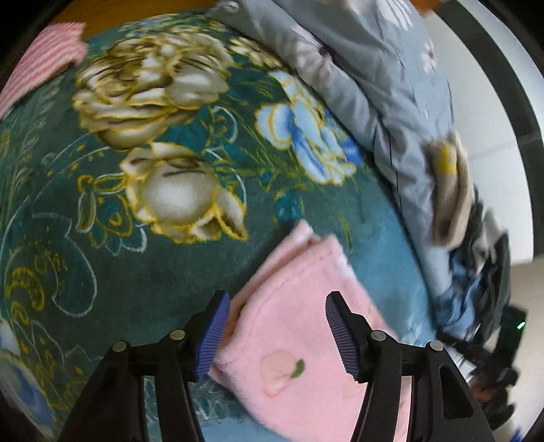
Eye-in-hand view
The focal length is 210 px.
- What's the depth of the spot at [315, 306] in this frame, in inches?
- Approx. 7.6 in
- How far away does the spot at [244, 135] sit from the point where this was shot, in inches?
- Approx. 8.0 in
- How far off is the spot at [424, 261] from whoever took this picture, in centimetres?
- Approx. 31.5 cm
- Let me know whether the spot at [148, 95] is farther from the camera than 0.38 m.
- No
